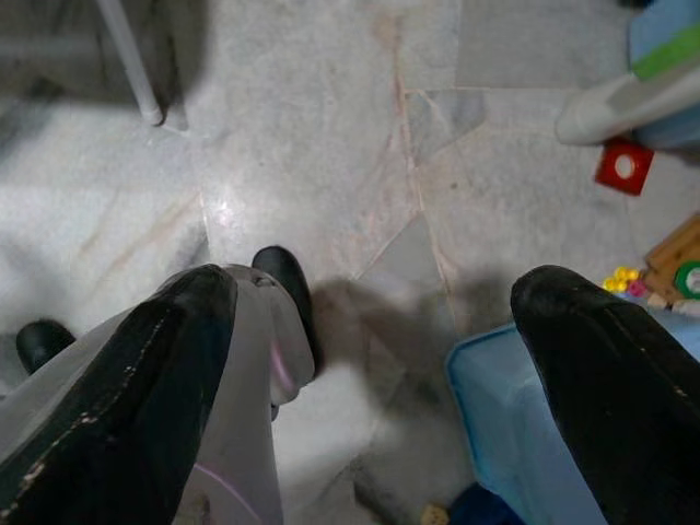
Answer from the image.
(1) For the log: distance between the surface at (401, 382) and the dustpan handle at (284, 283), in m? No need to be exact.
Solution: I don't see any dustpan handle in this image.
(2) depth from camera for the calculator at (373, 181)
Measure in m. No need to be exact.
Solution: I can't tell, because I don't see any calculator.
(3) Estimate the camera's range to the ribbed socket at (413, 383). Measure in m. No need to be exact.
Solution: I don't see the ribbed socket anywhere in the frame.
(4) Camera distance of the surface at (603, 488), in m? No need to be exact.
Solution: 0.07 m
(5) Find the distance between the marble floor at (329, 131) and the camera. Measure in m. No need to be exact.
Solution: 0.60 m
